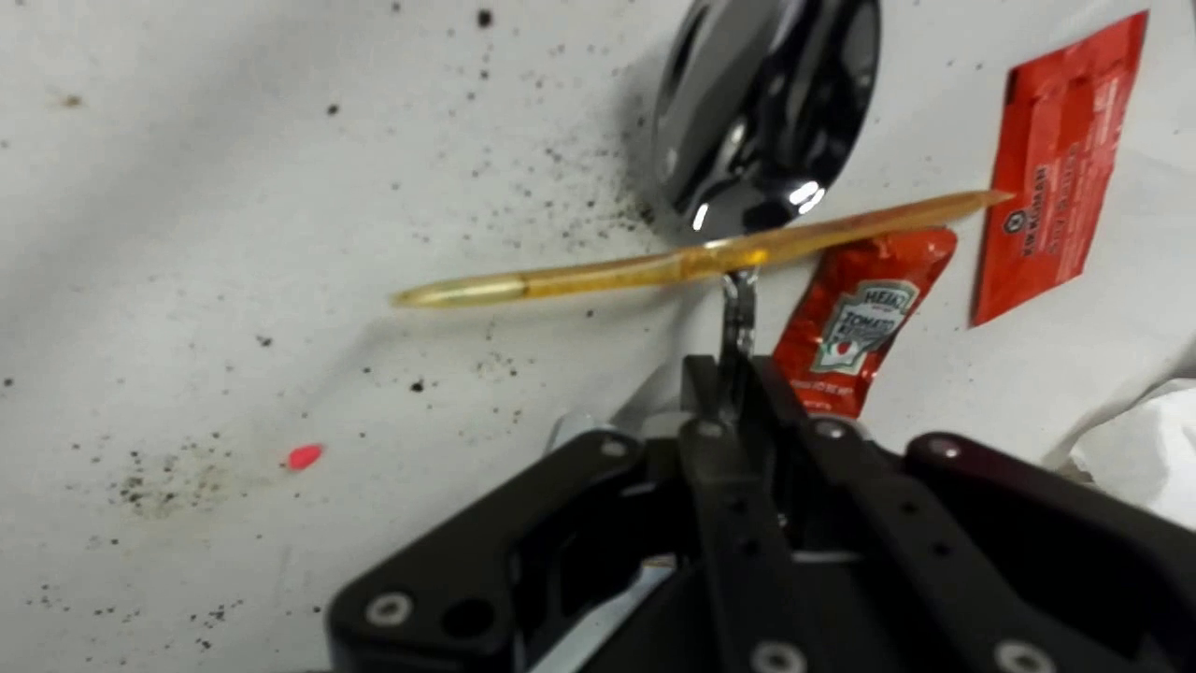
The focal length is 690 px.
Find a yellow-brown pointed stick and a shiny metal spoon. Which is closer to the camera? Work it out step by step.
Yellow-brown pointed stick: pixel (598, 274), depth ≈ 15.1 cm
Shiny metal spoon: pixel (765, 112), depth ≈ 12.9 cm
Depths: 12.9 < 15.1
Answer: shiny metal spoon
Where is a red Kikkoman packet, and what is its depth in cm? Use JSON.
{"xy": [1060, 160], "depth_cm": 19.6}
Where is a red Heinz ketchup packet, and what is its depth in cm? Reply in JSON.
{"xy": [864, 327], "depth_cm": 19.1}
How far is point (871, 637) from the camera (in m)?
0.082
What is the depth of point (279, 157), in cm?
11.6
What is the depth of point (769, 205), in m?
0.141
